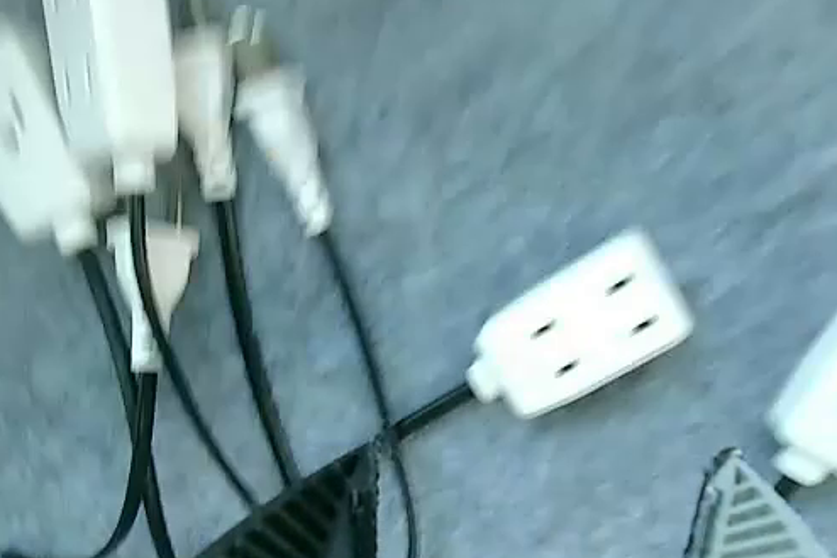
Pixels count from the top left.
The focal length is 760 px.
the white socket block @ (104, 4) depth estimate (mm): 182
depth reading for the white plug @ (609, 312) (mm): 207
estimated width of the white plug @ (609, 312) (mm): 32
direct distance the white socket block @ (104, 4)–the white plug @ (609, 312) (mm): 147
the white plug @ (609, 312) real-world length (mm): 62
